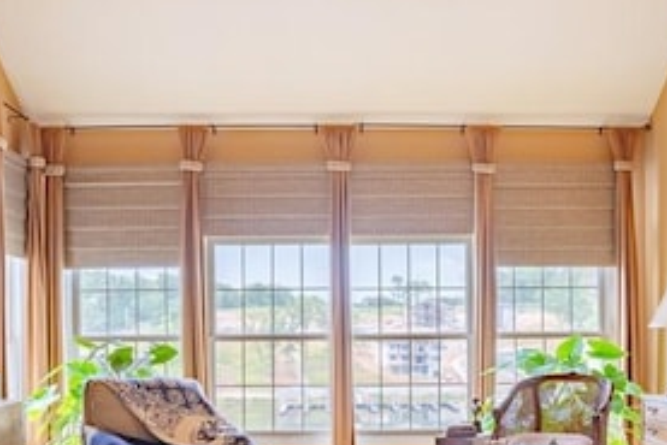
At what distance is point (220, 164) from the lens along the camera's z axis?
20.4 ft

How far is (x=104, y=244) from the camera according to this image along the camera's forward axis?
6.14 m

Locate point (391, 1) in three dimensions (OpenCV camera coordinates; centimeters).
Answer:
(39, -144, 539)

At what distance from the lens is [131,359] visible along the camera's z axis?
18.0 ft

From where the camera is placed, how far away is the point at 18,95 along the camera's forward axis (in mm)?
6054

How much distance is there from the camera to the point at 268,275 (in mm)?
6273

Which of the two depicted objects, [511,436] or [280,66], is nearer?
[511,436]

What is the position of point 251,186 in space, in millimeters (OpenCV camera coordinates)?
(-640, -261, 6175)

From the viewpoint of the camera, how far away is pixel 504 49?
5.70 m

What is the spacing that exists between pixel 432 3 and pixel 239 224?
2.17 m

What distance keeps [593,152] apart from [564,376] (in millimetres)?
2273

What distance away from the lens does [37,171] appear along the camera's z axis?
6107mm

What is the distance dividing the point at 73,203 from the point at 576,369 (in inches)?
162

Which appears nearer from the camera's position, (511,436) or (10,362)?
(511,436)

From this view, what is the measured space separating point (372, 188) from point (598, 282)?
204 cm

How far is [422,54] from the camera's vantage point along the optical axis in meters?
5.73

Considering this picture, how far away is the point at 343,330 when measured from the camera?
5.93m

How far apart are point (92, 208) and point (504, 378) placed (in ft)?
11.6

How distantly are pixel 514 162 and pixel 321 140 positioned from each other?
5.06 feet

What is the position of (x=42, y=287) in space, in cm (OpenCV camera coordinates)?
(-223, 51, 593)
